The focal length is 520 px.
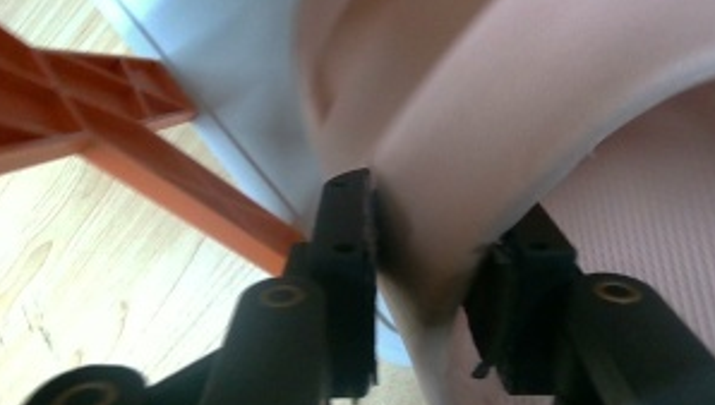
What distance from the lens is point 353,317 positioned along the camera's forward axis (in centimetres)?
8.2

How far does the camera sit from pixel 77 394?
6.2cm

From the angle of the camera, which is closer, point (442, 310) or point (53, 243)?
point (442, 310)

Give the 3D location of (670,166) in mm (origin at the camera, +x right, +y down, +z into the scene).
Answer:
(86, -10, 139)

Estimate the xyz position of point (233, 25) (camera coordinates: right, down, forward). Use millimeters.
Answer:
(-51, -74, 224)

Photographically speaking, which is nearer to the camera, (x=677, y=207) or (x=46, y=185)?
(x=677, y=207)

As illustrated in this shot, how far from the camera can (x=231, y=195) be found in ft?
0.547

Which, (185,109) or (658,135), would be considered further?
(185,109)

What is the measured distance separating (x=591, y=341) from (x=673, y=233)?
0.294 feet

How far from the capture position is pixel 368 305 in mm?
82

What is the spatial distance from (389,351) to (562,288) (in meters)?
0.099

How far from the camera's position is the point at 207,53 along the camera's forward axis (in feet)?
0.748

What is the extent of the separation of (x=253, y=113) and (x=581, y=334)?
168 mm

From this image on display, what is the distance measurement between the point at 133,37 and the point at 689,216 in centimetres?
23.7

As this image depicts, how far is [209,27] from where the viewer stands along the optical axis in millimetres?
230

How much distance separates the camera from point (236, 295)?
0.206 m

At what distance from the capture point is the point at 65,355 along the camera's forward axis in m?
0.239
